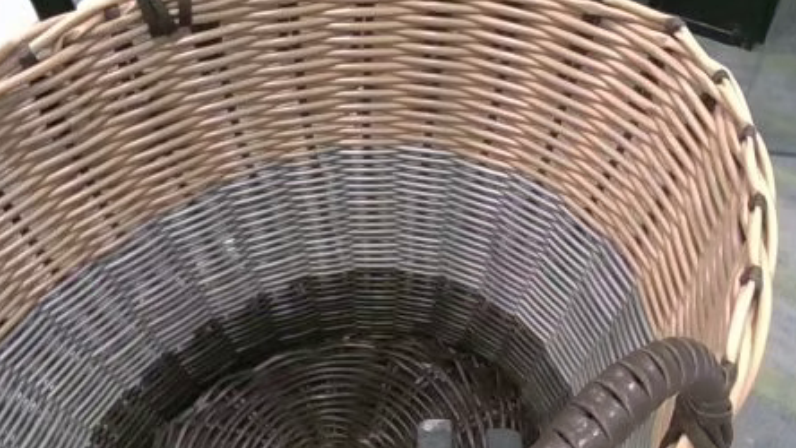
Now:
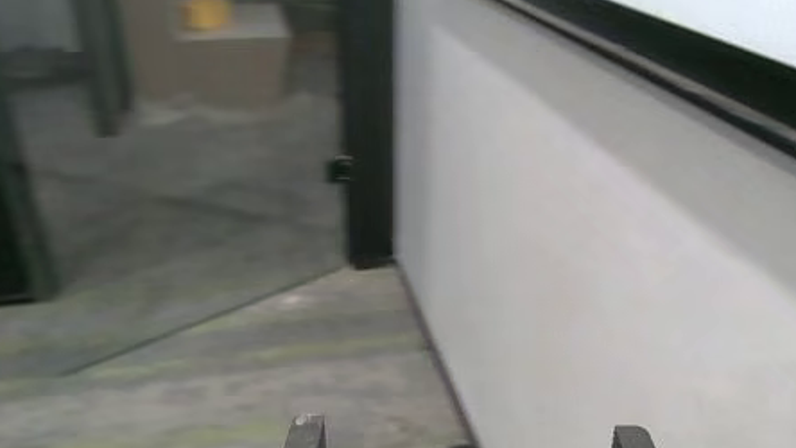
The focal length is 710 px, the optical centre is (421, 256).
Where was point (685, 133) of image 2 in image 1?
out of view
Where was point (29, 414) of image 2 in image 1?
hidden
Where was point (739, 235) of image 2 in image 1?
out of view
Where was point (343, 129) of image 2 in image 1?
out of view
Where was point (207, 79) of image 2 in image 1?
out of view
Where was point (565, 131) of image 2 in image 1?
out of view
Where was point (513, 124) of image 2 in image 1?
out of view
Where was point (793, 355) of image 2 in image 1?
out of view
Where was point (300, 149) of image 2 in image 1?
out of view
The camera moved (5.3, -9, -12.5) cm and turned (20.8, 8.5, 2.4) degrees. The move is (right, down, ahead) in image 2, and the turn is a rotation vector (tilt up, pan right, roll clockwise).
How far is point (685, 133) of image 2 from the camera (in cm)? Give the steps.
Same point in image 1: out of view, so can't triangulate
Estimated depth: about 68.0 cm
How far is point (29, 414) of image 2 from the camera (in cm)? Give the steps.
Same point in image 1: hidden, so can't triangulate
Estimated depth: about 173.1 cm
